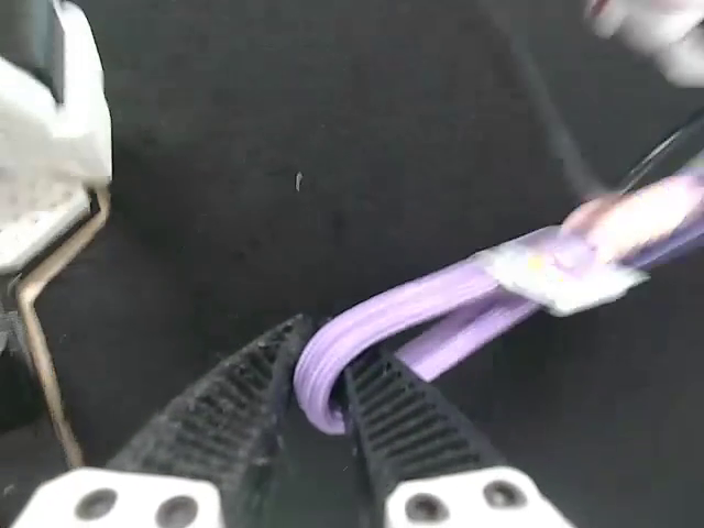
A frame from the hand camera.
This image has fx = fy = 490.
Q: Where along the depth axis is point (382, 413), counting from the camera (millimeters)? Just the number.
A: 99
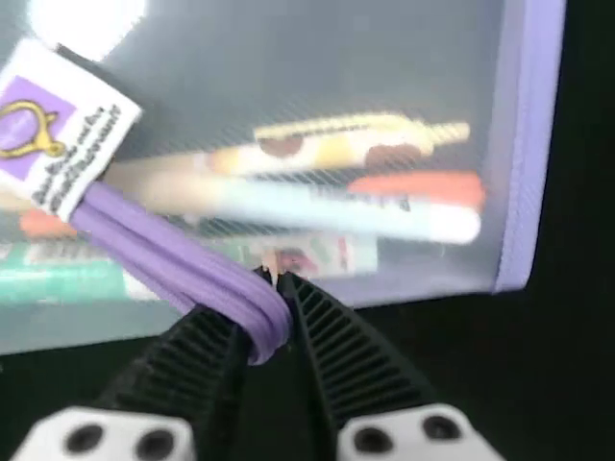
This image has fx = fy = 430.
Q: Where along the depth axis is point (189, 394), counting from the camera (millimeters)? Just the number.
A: 88
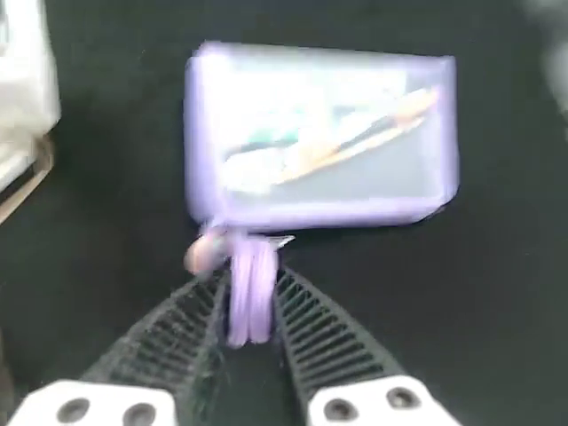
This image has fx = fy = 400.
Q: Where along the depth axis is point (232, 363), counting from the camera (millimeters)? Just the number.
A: 265
